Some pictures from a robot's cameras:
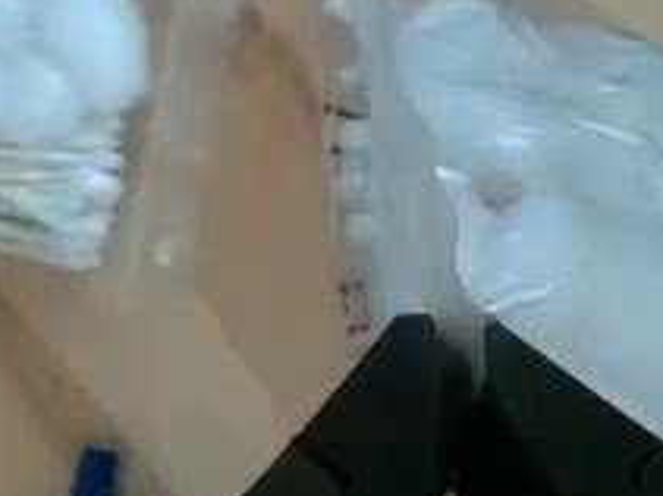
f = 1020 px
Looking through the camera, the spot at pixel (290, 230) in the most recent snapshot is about 27.1 centimeters away.
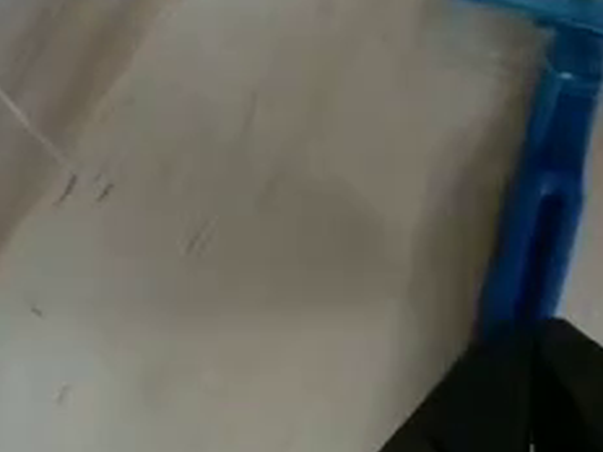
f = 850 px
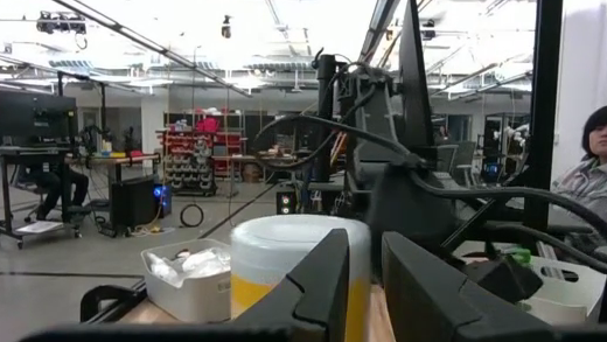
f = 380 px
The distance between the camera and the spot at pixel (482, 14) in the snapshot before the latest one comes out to 11.4 centimeters.
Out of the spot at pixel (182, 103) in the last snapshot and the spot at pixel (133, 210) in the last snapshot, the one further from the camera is the spot at pixel (182, 103) in the last snapshot.
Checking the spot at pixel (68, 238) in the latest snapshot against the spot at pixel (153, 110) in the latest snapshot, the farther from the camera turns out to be the spot at pixel (153, 110) in the latest snapshot.
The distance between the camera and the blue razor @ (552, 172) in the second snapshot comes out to 11.2 centimeters.
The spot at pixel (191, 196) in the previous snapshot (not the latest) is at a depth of 11.2 centimeters.
